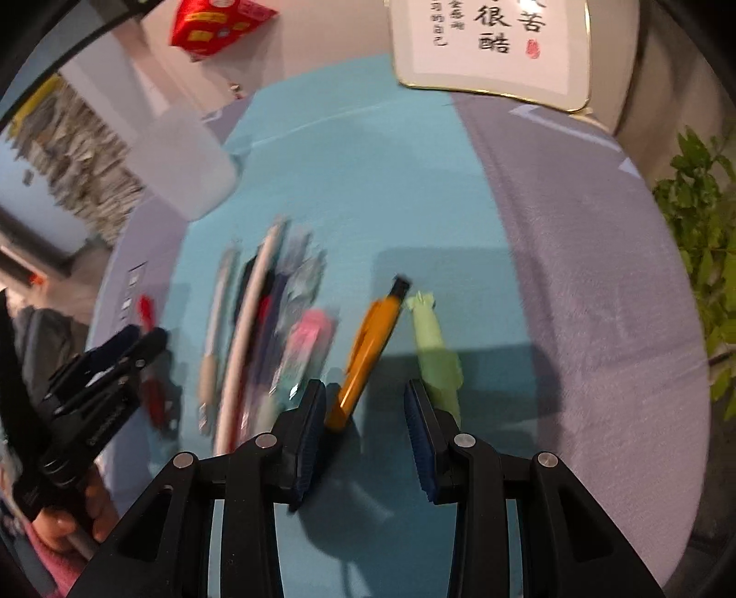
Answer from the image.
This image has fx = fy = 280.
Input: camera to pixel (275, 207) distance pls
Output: 19.4 cm.
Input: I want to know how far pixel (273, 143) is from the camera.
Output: 23.0 cm.
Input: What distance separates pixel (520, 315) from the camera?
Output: 12.5 cm.
